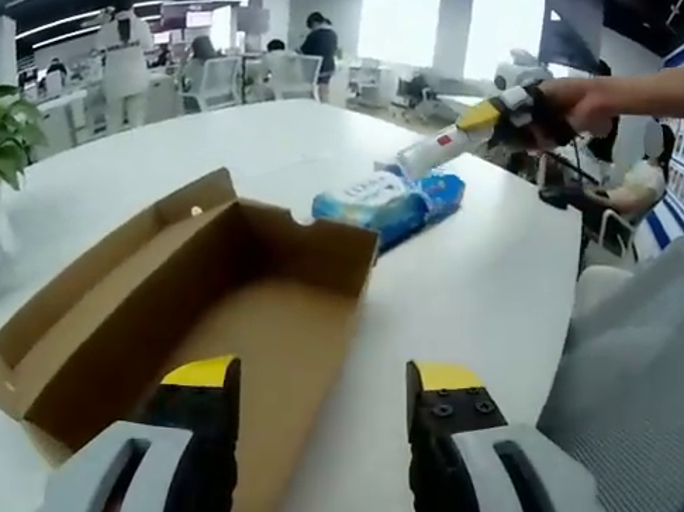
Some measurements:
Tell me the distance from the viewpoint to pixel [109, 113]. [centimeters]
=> 173.9 cm
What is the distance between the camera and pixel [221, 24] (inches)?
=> 167.6 in
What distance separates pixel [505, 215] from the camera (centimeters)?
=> 53.3 cm
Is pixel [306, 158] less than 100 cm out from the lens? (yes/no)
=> yes
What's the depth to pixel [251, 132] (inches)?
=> 29.2 in
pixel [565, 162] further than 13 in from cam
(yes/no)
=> yes
